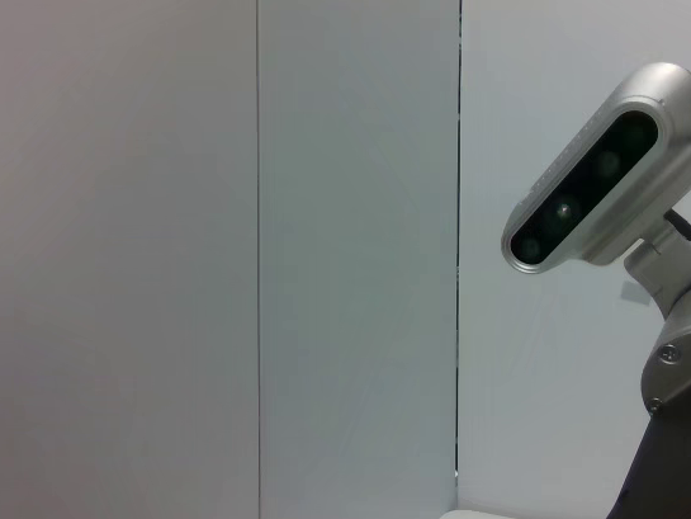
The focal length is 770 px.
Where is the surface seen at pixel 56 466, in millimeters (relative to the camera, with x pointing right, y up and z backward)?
(-159, -114, -422)

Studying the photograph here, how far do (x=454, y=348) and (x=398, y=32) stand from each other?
363 millimetres

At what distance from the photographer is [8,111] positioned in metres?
0.394

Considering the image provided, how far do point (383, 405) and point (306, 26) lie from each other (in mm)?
364

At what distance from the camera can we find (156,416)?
1.603 feet

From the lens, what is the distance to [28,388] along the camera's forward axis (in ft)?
1.333

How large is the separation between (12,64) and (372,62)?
39.1 cm

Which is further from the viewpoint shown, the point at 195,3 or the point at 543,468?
the point at 543,468

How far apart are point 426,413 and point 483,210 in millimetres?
236

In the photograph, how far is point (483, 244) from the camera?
0.877 meters

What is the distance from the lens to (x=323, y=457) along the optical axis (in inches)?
26.19

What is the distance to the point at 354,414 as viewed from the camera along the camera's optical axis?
2.331 ft

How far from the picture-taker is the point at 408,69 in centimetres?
79.0

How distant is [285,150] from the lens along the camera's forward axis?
0.607 m

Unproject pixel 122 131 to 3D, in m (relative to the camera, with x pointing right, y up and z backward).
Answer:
(-0.133, 0.076, -0.460)

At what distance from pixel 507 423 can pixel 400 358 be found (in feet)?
0.571

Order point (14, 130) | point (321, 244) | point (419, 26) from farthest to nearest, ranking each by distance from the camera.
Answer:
point (419, 26) → point (321, 244) → point (14, 130)

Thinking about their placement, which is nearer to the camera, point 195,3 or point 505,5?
point 195,3

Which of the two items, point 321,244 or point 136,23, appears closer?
point 136,23

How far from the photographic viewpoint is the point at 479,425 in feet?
2.923

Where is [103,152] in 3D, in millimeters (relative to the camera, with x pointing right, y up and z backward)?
(-140, 62, -448)

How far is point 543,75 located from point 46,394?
2.041 ft

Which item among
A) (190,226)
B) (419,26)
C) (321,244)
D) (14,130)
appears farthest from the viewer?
(419,26)
